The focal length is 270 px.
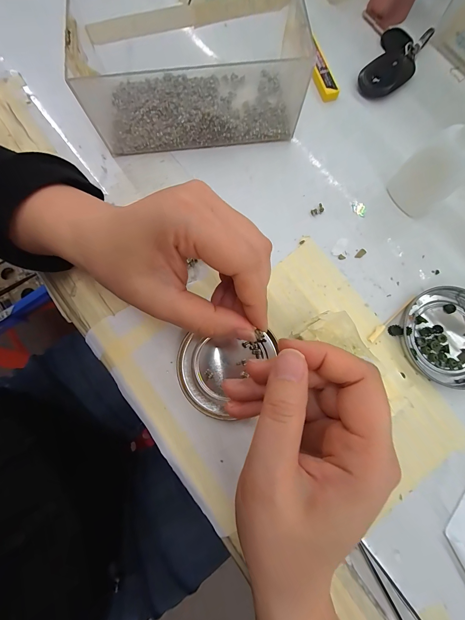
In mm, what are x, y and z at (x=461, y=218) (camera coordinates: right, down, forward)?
(210, -84, 248)

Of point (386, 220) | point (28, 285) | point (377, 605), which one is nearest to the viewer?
point (377, 605)

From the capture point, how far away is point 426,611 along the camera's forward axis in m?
0.18

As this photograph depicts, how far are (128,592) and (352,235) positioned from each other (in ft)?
1.49

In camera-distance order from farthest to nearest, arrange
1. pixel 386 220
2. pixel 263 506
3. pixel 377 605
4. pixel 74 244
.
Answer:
pixel 386 220 > pixel 377 605 > pixel 74 244 > pixel 263 506

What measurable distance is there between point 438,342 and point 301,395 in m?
0.17

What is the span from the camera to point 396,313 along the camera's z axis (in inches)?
8.81

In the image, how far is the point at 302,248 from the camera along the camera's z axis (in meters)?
0.24

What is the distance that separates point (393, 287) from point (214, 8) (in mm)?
278

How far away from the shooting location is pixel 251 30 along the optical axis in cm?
24.2

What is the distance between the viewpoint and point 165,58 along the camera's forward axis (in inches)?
10.12

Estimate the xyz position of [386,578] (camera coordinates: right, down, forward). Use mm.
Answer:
(105, 183, 184)

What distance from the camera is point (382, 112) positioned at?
0.899 ft

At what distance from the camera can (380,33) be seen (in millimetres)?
289

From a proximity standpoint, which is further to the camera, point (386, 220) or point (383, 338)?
point (386, 220)

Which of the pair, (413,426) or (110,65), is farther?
(110,65)

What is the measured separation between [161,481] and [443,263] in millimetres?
410

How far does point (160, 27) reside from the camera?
0.23m

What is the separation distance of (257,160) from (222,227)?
165mm

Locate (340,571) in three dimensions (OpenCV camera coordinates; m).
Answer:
(0.075, 0.180, 0.186)

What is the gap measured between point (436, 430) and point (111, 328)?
264 mm

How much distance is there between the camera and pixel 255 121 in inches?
10.01

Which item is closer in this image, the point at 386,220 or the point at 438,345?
the point at 438,345
